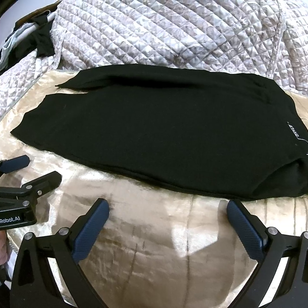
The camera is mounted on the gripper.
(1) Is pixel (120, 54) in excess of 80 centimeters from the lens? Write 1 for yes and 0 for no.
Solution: 0
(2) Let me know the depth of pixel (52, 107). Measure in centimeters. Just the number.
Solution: 20.9
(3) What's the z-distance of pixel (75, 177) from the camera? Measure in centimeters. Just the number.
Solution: 12.8
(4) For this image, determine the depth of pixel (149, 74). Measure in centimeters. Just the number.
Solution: 22.9
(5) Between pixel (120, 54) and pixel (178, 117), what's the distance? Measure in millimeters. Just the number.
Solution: 343
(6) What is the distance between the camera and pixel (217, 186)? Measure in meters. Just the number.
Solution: 0.102
